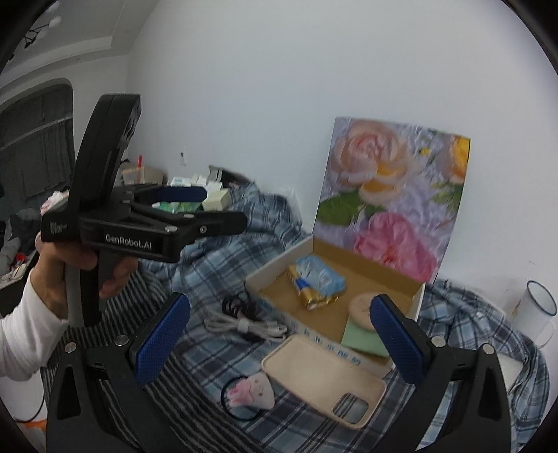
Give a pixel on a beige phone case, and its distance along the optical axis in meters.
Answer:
(324, 380), 0.200 meters

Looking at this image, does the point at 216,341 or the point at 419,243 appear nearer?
the point at 216,341

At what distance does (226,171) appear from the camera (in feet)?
2.171

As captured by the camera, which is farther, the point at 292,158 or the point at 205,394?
the point at 292,158

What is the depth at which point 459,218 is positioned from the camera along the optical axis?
308mm

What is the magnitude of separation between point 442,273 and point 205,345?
1.554ft

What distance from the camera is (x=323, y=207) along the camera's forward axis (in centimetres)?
46.9

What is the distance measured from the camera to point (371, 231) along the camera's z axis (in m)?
0.396

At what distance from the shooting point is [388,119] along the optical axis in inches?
13.75

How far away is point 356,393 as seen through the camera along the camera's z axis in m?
0.179

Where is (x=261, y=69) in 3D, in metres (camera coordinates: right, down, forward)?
(-0.051, -0.495, 0.512)

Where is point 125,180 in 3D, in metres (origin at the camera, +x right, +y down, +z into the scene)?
(-0.491, -0.167, 0.547)

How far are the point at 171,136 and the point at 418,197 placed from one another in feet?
4.101

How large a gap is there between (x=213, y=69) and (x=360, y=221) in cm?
80.3

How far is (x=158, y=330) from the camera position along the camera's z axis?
0.071 meters

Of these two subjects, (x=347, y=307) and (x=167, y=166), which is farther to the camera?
(x=167, y=166)

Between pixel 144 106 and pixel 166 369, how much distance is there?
2.014 meters

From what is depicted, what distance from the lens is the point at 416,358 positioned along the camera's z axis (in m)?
0.057
